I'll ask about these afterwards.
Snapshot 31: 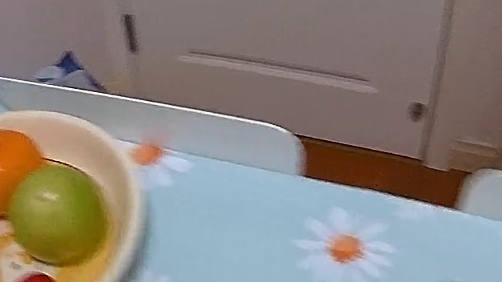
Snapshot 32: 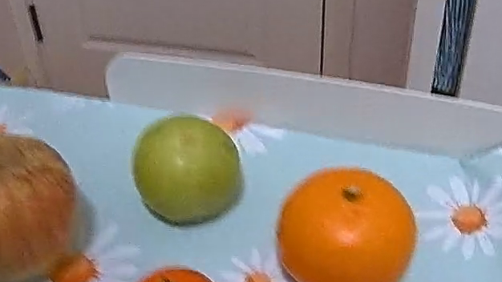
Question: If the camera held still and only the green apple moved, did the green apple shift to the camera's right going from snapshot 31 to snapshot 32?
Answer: yes

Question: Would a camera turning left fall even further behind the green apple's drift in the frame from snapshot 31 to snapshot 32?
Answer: yes

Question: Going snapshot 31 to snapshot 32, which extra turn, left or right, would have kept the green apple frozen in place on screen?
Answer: right

